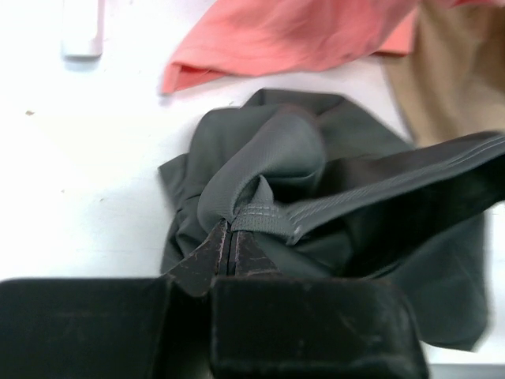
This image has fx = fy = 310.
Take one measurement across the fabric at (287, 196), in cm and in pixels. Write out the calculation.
True size ≈ 25.0 cm
Edges: (162, 166), (483, 243)
Size in the image = √((483 - 162)² + (243 - 166)²) = 330 px
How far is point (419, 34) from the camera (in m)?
0.353
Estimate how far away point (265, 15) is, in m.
0.327
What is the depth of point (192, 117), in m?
0.305
